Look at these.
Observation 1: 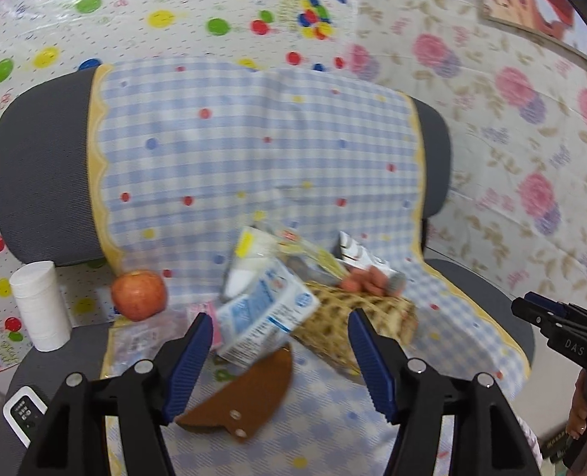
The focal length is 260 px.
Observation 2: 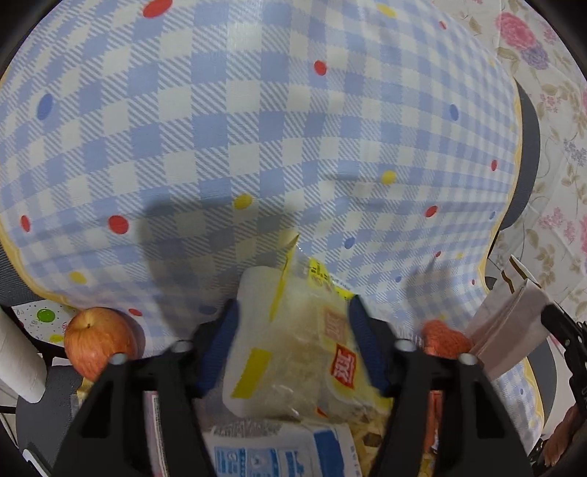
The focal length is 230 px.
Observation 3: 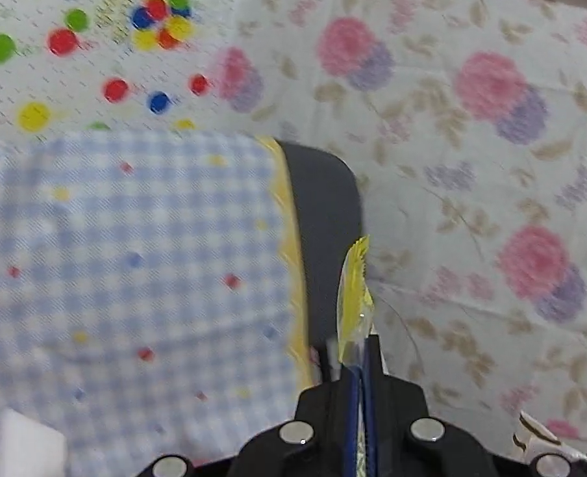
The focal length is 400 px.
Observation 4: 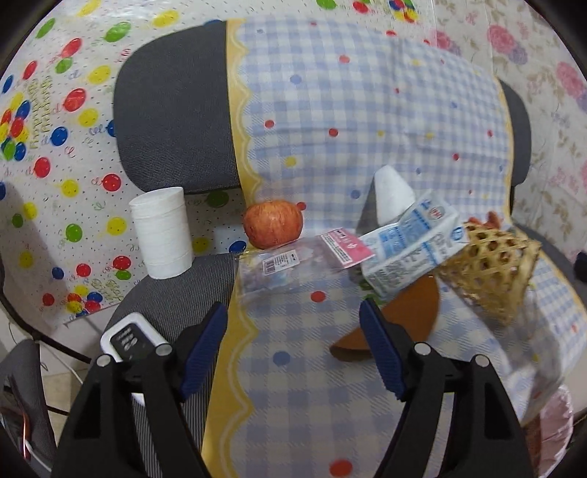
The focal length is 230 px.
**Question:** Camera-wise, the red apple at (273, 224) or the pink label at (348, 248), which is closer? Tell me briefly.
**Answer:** The pink label is nearer the lens.

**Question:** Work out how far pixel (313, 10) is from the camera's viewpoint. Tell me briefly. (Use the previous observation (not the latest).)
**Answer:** 65.7 cm, roughly.

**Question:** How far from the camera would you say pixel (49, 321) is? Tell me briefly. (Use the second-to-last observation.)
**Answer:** Close to 32.9 cm.

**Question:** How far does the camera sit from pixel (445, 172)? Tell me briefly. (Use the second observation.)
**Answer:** Somewhere near 16.3 cm.

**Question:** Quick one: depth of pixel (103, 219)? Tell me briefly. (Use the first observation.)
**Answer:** 25.9 cm from the camera.

